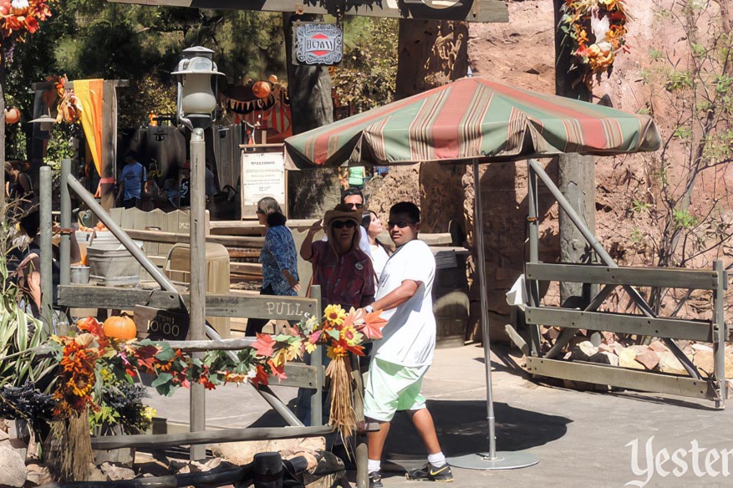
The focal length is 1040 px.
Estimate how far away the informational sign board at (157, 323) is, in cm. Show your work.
Edges: (133, 319), (189, 323)
True size ≈ 36.8 cm
Size in pixels = sqrt((189 - 133)^2 + (323 - 319)^2) = 56 px
Distance = focal length * true size / size in pixels = 1040 * 36.8 / 56 = 683.4 cm
